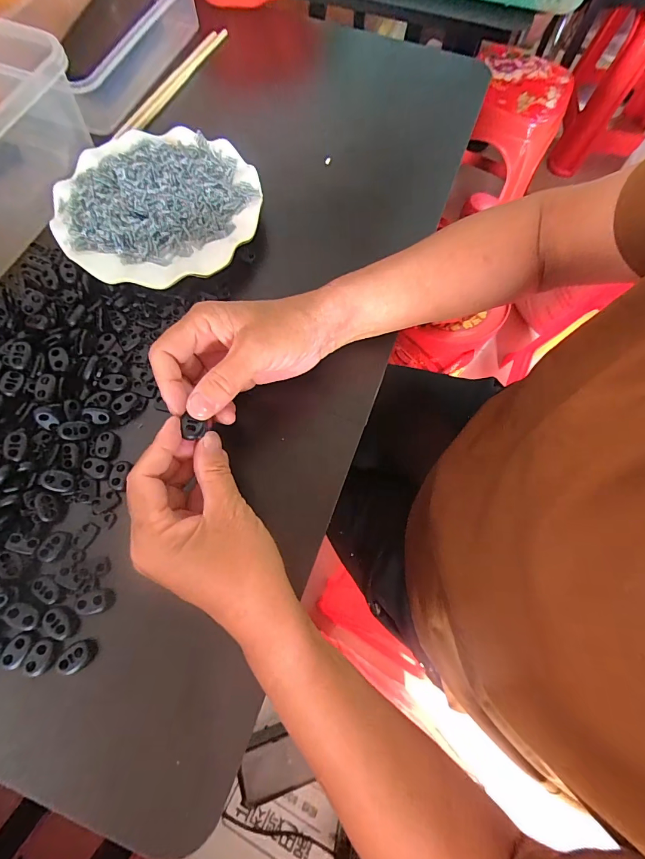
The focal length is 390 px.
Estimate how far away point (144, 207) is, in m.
0.351
